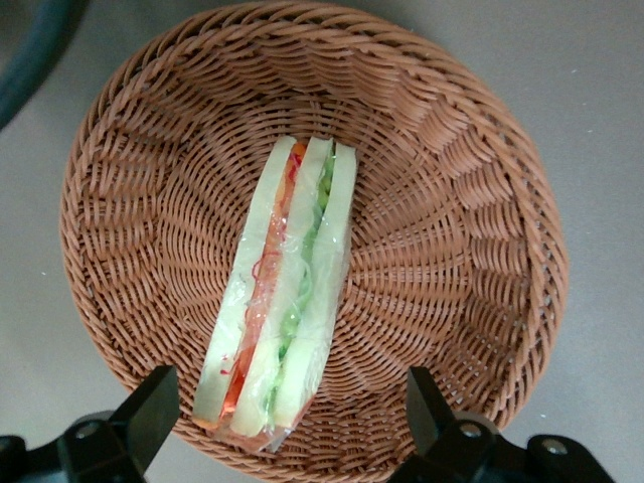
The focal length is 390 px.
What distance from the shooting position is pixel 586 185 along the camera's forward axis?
221mm

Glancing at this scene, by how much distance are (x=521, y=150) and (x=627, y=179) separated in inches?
3.51

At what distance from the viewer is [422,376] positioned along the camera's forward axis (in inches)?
5.32

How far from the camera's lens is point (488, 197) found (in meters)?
0.201

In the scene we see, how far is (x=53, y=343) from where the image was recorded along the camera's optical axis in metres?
0.357

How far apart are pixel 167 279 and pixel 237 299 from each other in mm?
138

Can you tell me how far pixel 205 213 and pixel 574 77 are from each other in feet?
0.758

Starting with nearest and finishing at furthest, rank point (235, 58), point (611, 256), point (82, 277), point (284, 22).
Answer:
point (284, 22)
point (235, 58)
point (611, 256)
point (82, 277)

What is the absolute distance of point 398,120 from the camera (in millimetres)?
218

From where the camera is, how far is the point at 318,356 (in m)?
0.180

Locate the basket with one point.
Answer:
(454,231)

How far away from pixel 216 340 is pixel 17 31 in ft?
0.869

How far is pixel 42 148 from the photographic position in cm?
29.1

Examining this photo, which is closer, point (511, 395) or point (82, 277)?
point (511, 395)

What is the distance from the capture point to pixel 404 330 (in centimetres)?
25.6

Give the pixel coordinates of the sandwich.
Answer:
(284,296)

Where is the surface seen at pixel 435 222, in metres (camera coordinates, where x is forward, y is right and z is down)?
(0.231, 0.065, -0.014)

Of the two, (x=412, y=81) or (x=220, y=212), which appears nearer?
(x=412, y=81)

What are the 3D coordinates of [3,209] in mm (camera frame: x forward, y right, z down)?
(319, -264, -30)
